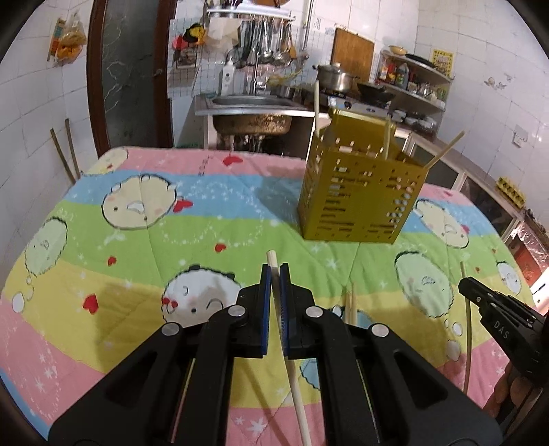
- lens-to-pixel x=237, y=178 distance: 36.7cm
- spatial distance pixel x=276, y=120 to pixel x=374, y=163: 95.1cm
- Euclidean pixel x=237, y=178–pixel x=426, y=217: 37.9cm
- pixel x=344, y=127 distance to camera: 25.8cm
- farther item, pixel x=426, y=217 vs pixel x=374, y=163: pixel x=426, y=217
